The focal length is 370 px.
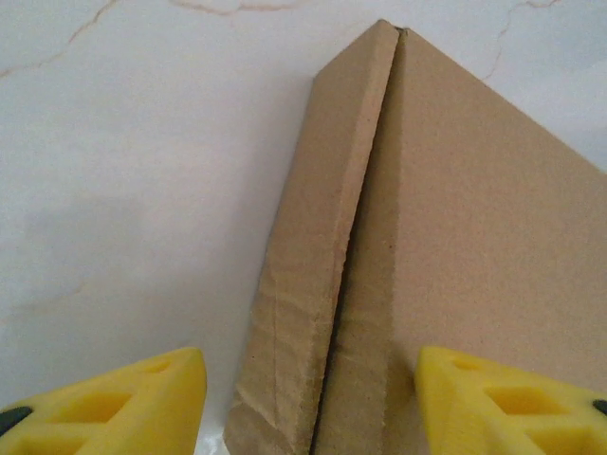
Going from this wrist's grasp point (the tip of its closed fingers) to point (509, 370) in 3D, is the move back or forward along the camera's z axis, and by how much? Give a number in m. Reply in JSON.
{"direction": "back", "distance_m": 0.018}

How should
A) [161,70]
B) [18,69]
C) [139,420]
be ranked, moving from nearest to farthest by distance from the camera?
[139,420] → [18,69] → [161,70]

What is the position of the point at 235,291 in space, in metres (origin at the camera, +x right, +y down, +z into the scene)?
(-0.028, 0.026, 0.152)

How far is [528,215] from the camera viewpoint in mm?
140

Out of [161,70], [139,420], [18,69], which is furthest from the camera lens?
[161,70]

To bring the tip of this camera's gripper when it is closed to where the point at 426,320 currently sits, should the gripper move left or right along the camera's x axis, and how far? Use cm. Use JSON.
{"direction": "right", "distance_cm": 3.3}

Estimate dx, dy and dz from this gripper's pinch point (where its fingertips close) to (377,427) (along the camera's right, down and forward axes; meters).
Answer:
(0.017, 0.016, 0.000)

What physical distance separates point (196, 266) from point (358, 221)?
6.7 centimetres

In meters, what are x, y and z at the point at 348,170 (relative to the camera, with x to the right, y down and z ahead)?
(0.014, -0.018, 0.115)

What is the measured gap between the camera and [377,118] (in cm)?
11.8

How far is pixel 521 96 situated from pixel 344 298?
0.216 meters

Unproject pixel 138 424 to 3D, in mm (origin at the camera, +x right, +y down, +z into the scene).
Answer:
(-27, 32, 61)

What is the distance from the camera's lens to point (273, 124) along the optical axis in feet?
0.524

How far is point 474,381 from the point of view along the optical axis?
7.1 centimetres

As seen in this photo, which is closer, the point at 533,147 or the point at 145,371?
the point at 145,371

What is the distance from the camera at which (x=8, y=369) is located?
0.116 m

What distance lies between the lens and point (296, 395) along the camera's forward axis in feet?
0.356

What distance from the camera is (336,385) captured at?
0.107 meters

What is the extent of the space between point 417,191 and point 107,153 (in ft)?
0.345

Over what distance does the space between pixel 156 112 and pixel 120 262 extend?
2.21 inches

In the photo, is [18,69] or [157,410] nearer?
[157,410]

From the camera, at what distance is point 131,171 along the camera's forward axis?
133mm

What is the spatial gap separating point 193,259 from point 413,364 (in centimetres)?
8.7

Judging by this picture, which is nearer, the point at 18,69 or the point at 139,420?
the point at 139,420

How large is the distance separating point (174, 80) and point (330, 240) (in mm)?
87

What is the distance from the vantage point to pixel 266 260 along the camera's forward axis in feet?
0.501

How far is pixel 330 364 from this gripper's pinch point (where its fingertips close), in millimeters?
19
